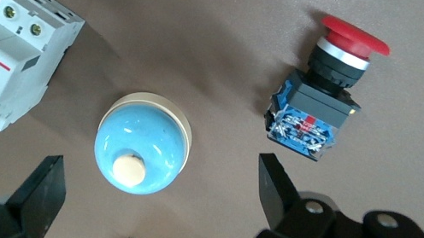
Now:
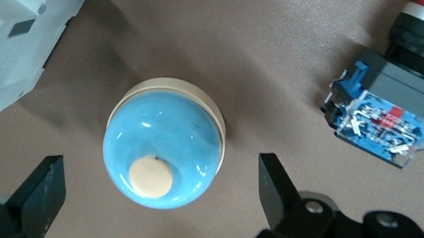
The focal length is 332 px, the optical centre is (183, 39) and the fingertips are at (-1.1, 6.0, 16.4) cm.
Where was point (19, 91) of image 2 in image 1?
[28, 105]
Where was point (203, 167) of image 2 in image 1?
[170, 161]
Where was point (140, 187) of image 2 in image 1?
[122, 177]
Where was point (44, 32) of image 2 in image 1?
[47, 62]
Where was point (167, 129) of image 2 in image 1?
[142, 134]
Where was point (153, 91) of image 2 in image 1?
[132, 104]
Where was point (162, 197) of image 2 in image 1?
[139, 185]
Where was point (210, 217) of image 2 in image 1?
[182, 200]
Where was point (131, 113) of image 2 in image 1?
[115, 122]
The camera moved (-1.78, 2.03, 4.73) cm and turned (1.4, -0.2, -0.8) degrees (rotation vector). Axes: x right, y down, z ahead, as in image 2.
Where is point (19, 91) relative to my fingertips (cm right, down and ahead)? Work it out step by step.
In image 1: (28, 105)
Lens distortion: small
Corrected for the turn = (28, 105) rotated by (-1.4, 0.2, 0.8) degrees = (28, 111)
Disparity in y = 111 − 91 = 20 px
Pixels from centre = 111 − 39 = 72 px
Depth = (focal length × move down − pixels from centre × move ahead) / disparity = (332 × 2.03 − 72 × 4.73) / 20 = (673.96 − 340.56) / 20 = 333.4 / 20 = 16.7 cm
Right of the camera = (x − centre x) × depth / focal length = (19 − 183) × 16.7 / 332 = -8.2 cm
Down from the camera = (y − centre y) × depth / focal length = (91 − 39) × 16.7 / 332 = 2.6 cm
From the fingertips = (right, down, depth) − fingertips = (-8.2, 2.6, 16.7) − (-1.1, 6.0, 16.4) = (-7.1, -3.4, 0.3) cm
Between the fingers? no
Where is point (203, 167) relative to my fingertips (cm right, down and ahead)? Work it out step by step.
In image 1: (170, 161)
Lens distortion: small
Corrected for the turn = (170, 161) rotated by (-1.4, 0.2, 0.8) degrees = (169, 170)
Disparity in x = 169 − 203 = -34 px
Pixels from centre = 169 − 183 = -14 px
Depth = (focal length × move right − pixels from centre × move ahead) / disparity = (332 × (-1.78) − (-14) × 4.73) / (-34) = (-590.96 − (-66.22)) / (-34) = -524.74 / (-34) = 15.4 cm
Right of the camera = (x − centre x) × depth / focal length = (203 − 183) × 15.4 / 332 = 0.9 cm
Down from the camera = (y − centre y) × depth / focal length = (167 − 39) × 15.4 / 332 = 5.9 cm
From the fingertips = (right, down, depth) − fingertips = (0.9, 5.9, 15.4) − (-1.1, 6.0, 16.4) = (2.0, -0.1, -1.0) cm
Between the fingers? yes
